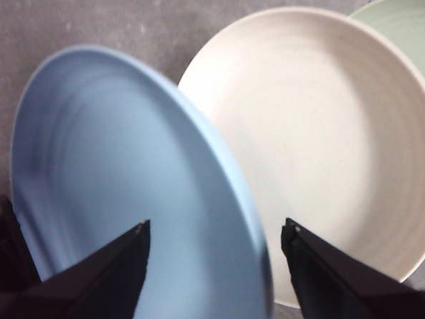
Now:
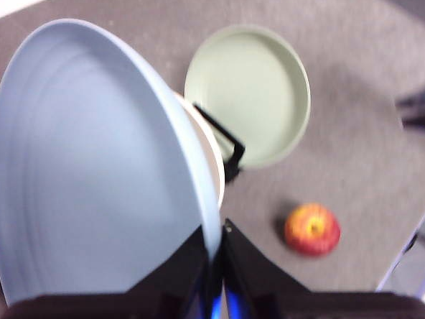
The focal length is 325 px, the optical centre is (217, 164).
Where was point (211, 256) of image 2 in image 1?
on the gripper
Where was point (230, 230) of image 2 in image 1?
on the gripper
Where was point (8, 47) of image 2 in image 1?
out of view
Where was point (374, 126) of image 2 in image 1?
out of view
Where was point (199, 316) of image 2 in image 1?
on the gripper
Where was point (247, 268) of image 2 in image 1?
on the gripper
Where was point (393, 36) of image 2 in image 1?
out of view
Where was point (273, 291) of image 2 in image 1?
on the gripper
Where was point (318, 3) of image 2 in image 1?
out of view
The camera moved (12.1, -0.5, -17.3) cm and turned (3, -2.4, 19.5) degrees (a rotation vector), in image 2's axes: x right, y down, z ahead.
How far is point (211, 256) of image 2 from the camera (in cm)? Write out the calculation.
In image 1: it moves with the camera, so can't triangulate
Estimated depth ≈ 10.5 cm
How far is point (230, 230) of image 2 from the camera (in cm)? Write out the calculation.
In image 1: it moves with the camera, so can't triangulate
Estimated depth ≈ 11.8 cm
